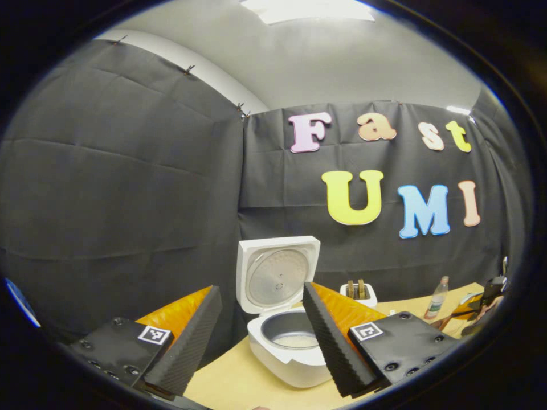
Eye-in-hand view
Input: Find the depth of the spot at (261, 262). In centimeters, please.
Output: 47
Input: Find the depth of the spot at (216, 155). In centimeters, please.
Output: 106
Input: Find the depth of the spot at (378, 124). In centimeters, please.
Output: 94
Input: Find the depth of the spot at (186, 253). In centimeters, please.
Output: 80
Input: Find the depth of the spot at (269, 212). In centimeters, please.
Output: 113
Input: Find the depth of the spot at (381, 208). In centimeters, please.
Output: 88
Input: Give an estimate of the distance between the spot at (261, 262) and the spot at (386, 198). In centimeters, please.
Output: 81
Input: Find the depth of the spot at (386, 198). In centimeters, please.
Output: 87
